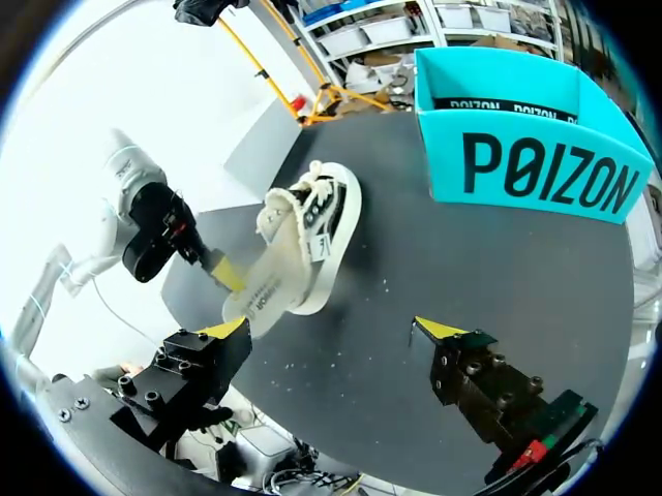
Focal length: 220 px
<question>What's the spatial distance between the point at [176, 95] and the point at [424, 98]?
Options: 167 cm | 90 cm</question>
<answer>167 cm</answer>
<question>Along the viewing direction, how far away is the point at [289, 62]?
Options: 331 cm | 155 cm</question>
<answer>155 cm</answer>
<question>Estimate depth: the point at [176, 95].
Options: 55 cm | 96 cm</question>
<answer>96 cm</answer>
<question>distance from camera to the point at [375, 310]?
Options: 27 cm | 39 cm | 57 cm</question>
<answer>27 cm</answer>
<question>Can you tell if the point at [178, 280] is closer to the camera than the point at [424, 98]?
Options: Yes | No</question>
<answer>No</answer>
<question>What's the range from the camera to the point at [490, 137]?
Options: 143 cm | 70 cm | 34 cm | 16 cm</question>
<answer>16 cm</answer>
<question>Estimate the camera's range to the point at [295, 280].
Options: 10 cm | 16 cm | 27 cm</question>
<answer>27 cm</answer>
